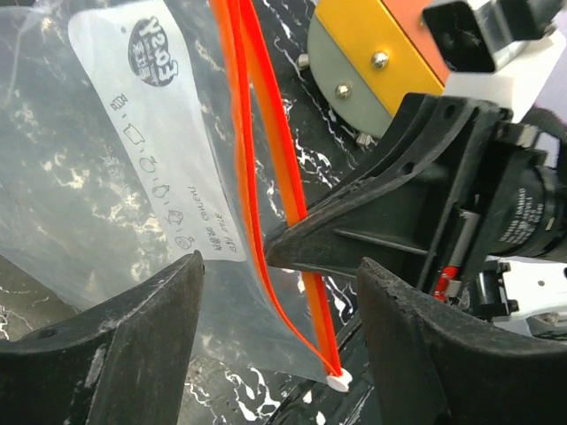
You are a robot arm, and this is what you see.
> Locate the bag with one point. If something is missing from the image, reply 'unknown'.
(48, 159)
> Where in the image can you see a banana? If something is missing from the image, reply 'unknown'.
unknown
